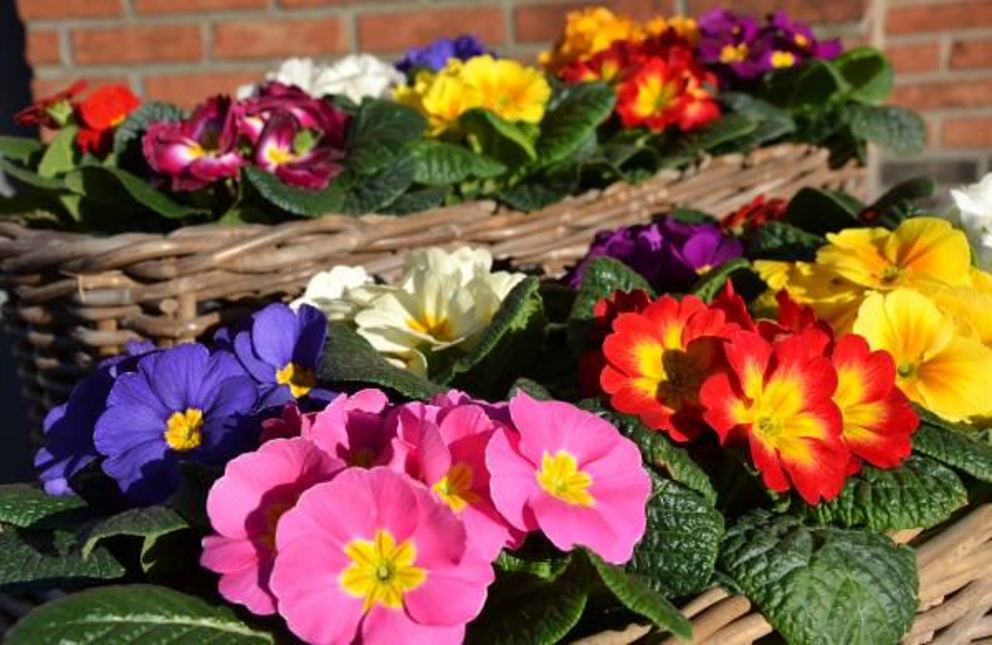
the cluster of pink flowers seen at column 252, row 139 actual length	0.080 metres.
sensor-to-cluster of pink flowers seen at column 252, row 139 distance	0.690 metres.
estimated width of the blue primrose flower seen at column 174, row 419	0.048 metres.
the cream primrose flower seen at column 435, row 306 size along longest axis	0.052 metres.
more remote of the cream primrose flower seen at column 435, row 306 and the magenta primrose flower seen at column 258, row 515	The cream primrose flower.
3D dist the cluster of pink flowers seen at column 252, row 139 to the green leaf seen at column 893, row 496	0.325 metres.
